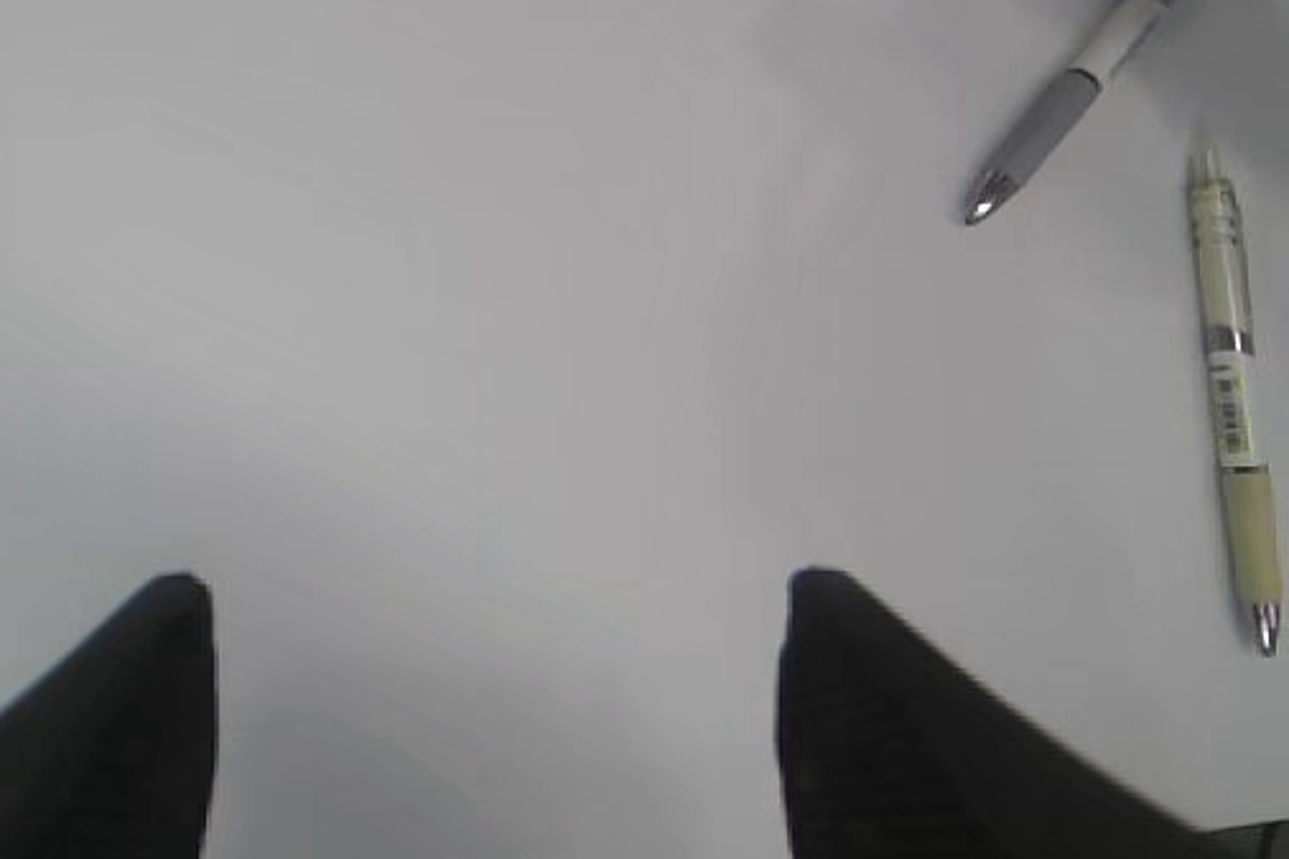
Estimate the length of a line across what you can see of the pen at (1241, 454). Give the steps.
Real size: about 14.6 cm
Endpoints: (1205, 138), (1265, 654)
Apparent size = sqrt((1265 - 1205)^2 + (654 - 138)^2) = 519 px
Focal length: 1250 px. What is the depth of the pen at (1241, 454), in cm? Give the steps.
Depth = focal length * real size / apparent size = 1250 * 14.6 / 519 = 35.2 cm
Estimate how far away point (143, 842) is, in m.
0.098
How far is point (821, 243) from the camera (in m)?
0.335
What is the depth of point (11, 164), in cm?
29.0
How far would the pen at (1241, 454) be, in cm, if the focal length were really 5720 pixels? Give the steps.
Depth = focal length * real size / apparent size = 5720 * 14.6 / 519 = 160.9 cm
